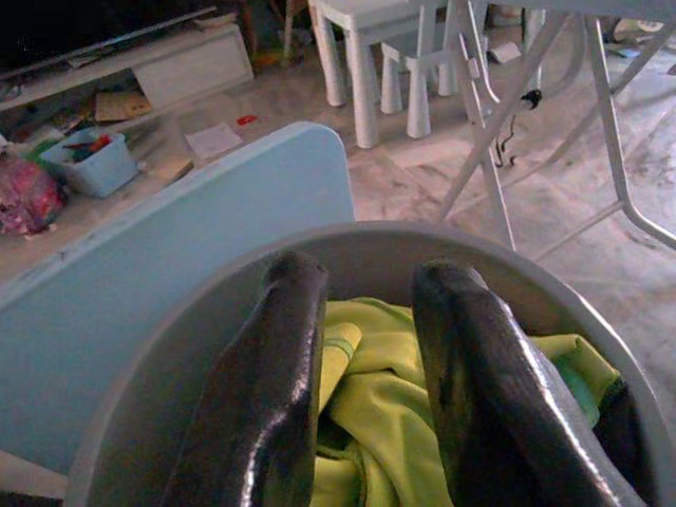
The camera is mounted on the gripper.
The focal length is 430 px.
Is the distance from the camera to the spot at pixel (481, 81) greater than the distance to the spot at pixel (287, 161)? Yes
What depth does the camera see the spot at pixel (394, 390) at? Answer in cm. 21.2 centimetres
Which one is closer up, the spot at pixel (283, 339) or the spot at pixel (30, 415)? The spot at pixel (283, 339)
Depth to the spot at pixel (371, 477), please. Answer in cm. 18.5 centimetres
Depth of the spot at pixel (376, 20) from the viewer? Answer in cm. 131.6 centimetres
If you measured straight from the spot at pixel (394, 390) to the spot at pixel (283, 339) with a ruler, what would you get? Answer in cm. 16.1 centimetres
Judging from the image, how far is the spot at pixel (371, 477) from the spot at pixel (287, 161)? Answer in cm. 29.1 centimetres
